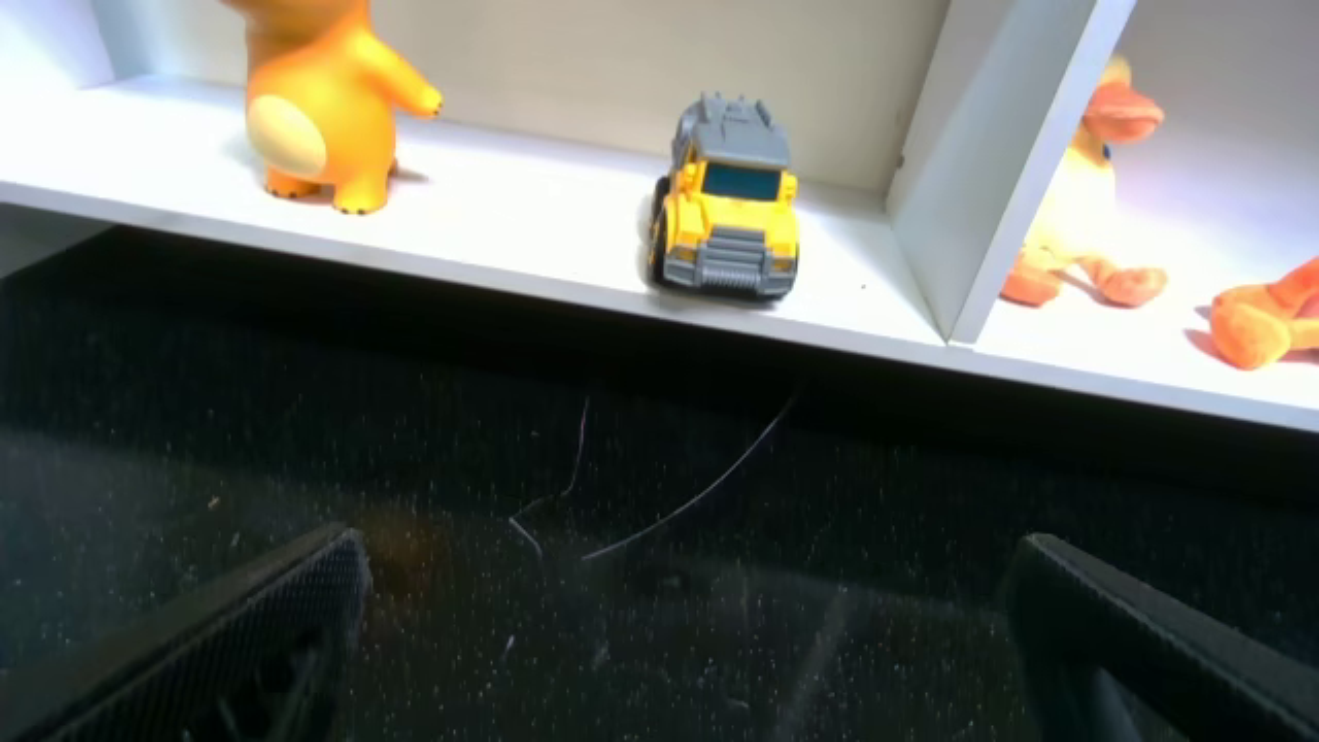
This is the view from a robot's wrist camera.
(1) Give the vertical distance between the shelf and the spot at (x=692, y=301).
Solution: Approximately 0.0 in
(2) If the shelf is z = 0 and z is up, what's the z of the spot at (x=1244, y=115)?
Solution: Approximately 3.3 in
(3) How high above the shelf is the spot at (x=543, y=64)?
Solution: Approximately 1.8 in
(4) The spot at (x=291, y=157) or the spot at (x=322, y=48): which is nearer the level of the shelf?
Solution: The spot at (x=291, y=157)
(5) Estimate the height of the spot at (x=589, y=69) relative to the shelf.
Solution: Approximately 1.8 in
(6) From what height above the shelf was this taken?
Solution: Approximately 5.7 in
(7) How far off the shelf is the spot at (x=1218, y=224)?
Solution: Approximately 0.9 in
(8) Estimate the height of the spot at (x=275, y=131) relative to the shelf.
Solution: Approximately 1.5 in
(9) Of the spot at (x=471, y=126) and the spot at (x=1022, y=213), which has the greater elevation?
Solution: The spot at (x=1022, y=213)
